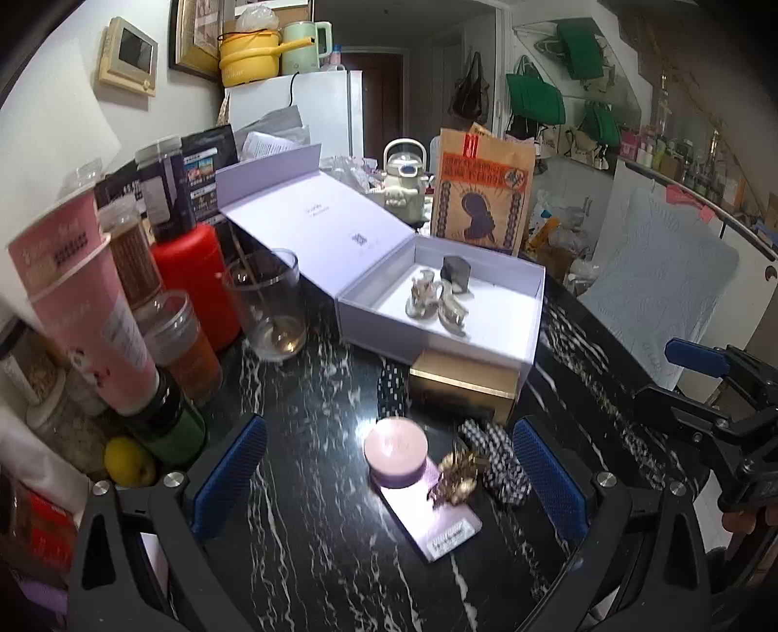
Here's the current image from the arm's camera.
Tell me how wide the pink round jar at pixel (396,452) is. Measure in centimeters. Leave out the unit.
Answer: 4.9
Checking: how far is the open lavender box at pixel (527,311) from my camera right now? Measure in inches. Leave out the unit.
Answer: 16.0
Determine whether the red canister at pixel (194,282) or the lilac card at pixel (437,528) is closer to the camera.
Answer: lilac card
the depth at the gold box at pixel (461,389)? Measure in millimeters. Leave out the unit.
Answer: 255
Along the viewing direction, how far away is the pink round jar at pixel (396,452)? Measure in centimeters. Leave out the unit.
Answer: 21.4
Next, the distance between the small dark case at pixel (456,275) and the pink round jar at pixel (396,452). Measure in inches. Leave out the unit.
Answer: 11.2
